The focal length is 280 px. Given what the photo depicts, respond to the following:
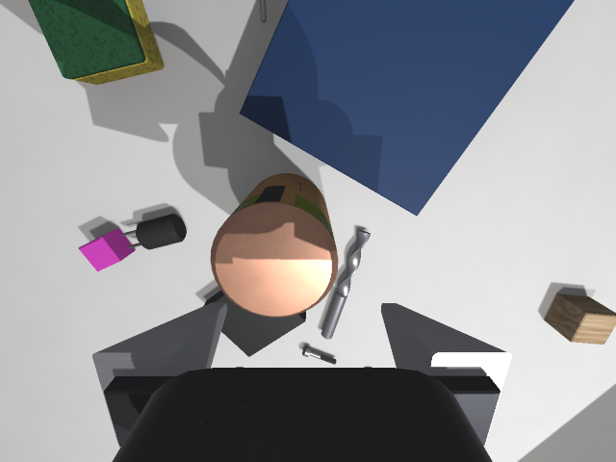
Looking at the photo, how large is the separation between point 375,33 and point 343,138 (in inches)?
2.58

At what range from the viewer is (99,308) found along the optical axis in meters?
0.298

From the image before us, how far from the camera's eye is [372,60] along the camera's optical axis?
18.0 centimetres

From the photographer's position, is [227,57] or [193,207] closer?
[227,57]

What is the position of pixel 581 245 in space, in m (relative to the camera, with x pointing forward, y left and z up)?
(0.272, -0.269, -0.015)

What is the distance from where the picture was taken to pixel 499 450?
0.379 meters

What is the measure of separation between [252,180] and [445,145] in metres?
0.158

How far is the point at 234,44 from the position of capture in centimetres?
21.3

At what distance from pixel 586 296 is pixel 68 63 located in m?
0.500

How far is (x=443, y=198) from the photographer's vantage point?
255 mm

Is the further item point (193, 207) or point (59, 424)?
point (59, 424)

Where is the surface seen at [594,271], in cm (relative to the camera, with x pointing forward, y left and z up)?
(28.2, -29.2, -4.2)

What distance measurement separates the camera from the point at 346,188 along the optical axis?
25.2 cm

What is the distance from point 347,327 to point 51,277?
315 millimetres

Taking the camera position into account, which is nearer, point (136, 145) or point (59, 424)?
point (136, 145)

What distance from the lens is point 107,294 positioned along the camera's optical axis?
0.291m

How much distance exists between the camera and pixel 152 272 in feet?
0.927
